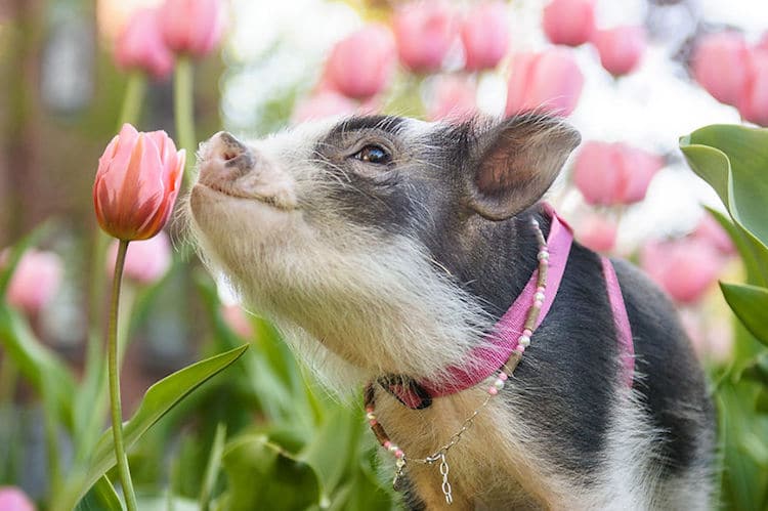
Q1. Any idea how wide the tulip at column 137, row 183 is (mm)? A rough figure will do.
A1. 40 millimeters.

